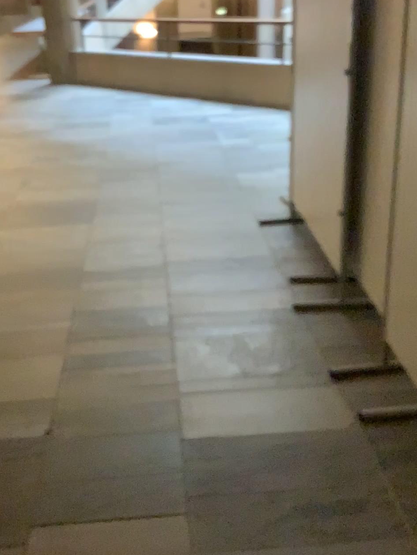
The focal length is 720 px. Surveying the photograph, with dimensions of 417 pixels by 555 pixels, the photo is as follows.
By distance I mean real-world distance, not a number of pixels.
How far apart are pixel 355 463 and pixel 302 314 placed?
1049 mm

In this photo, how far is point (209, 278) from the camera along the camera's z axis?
12.0ft

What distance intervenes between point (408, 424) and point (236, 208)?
2469 mm

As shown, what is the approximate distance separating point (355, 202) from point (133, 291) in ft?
3.81

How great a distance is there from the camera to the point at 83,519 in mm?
2071

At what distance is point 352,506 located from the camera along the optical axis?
210cm

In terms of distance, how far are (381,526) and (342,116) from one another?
170cm

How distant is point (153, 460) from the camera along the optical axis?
232cm

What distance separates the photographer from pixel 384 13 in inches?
99.8

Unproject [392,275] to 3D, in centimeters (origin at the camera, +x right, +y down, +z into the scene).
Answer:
(65, -1, 256)

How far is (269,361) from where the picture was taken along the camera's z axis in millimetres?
2877

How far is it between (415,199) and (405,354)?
0.55m

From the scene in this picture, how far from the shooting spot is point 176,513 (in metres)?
2.09

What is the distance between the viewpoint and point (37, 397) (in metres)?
2.68

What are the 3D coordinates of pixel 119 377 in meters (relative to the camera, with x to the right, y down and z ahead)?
(-0.35, 0.39, 2.80)

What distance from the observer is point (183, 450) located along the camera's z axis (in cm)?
237

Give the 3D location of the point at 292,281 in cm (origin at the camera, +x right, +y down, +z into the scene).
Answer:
(42, 2, 359)
